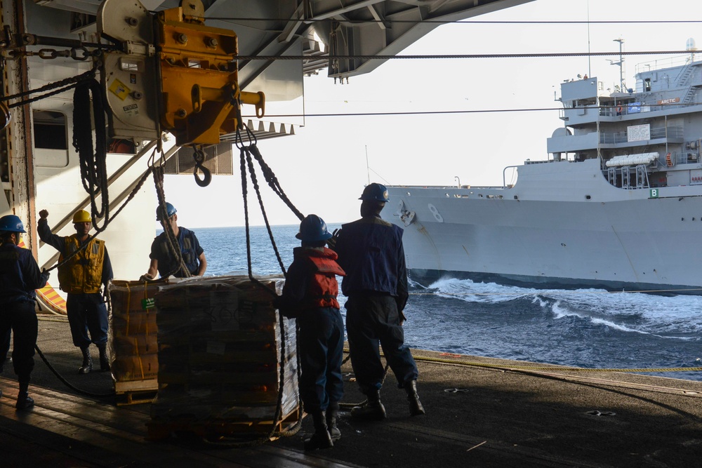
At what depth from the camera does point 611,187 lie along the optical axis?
2756 cm

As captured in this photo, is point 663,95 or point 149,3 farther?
point 663,95

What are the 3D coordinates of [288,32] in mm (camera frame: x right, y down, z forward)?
(-1054, -3378, 10398)

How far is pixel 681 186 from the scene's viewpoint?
25.4 metres

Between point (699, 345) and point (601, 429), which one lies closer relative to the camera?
point (601, 429)

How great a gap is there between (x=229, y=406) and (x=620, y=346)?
19.6 metres

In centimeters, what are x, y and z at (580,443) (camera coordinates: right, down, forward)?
(149, 136, 403)

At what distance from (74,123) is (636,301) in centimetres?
2778

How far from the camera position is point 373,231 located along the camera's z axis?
4730 mm

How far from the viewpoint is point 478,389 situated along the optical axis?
5.66 m

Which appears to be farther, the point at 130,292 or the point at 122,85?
the point at 130,292

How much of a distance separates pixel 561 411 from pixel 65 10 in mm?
8950

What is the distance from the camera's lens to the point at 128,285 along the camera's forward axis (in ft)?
17.7

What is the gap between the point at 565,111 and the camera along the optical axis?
31.3 metres

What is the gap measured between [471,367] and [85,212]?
4.46 m

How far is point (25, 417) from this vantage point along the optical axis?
4.94 metres

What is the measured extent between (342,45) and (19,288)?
25.6 ft

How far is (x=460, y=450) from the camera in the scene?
3910 millimetres

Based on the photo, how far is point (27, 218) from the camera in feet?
33.5

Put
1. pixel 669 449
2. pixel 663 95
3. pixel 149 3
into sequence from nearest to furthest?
pixel 669 449 < pixel 149 3 < pixel 663 95

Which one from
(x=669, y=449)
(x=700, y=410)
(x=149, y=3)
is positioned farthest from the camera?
(x=149, y=3)

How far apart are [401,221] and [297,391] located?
100 feet

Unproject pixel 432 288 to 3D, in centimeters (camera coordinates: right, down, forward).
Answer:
(459, 307, 3478)
